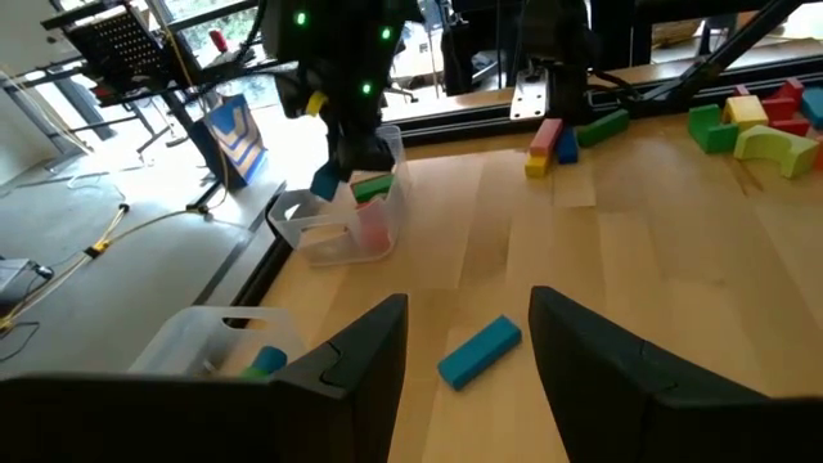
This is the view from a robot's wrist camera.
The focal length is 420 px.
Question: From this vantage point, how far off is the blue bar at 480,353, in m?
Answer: Maybe 0.352 m.

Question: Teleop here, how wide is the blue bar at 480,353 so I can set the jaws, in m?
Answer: 0.027 m

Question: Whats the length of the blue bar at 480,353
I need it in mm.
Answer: It's 77 mm long.

